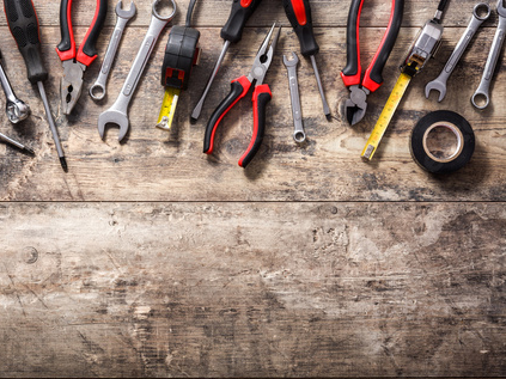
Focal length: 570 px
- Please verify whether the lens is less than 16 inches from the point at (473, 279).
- no
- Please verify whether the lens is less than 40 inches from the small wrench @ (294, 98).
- yes
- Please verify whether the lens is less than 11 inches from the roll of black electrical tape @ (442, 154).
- no
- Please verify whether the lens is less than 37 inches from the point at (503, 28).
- yes
